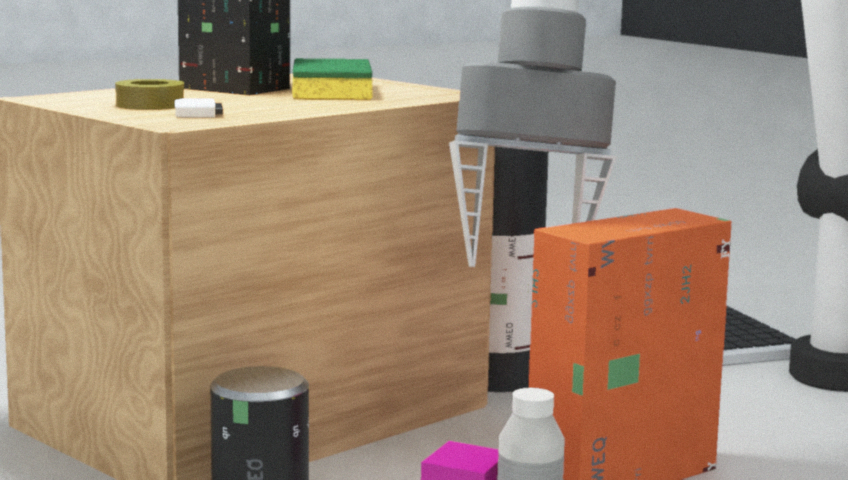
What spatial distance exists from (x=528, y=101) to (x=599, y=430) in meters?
0.267

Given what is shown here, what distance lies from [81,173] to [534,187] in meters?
0.443

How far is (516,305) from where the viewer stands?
1463 mm

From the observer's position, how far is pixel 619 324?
1.183m

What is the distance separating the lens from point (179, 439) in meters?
1.186

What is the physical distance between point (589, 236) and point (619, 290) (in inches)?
1.89

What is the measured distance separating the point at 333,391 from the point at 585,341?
244 mm

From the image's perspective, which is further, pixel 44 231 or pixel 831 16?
pixel 831 16

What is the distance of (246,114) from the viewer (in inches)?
48.59

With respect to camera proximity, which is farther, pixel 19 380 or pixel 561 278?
pixel 19 380

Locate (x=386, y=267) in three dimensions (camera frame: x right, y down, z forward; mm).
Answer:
(-32, 24, 1313)

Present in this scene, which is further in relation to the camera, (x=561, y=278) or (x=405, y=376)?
(x=405, y=376)

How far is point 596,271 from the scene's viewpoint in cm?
115.7

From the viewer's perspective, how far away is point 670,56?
472.8cm

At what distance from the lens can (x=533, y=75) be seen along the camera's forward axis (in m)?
1.222

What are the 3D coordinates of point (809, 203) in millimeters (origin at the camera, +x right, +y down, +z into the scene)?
(379, -36, 1503)

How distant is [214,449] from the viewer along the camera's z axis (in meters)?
1.144
